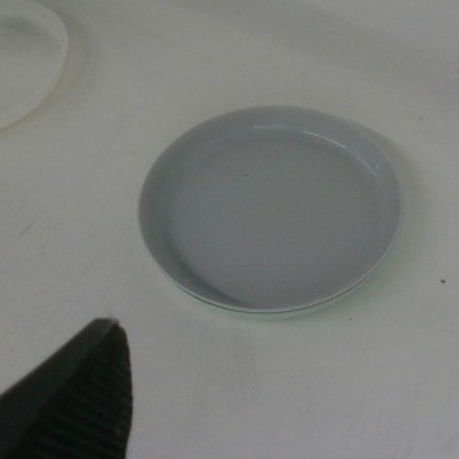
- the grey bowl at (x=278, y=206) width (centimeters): 19
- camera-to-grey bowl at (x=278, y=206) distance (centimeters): 52
